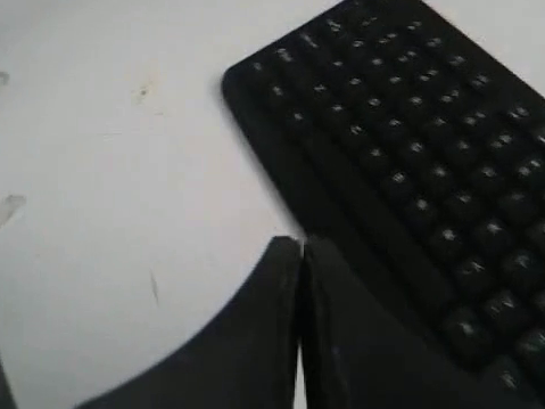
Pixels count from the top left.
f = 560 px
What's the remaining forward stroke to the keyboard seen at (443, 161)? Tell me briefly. 17.0 centimetres more.
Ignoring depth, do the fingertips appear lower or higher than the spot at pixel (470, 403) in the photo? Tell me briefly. In the photo, the fingertips appear higher than the spot at pixel (470, 403).
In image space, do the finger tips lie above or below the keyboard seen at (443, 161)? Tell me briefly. The finger tips appear below the keyboard seen at (443, 161) in the photo.
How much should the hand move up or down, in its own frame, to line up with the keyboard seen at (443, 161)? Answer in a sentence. It's 3.4 centimetres down in the gripper's frame.
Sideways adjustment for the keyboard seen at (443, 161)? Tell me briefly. Best guess: 7.8 centimetres to the right.
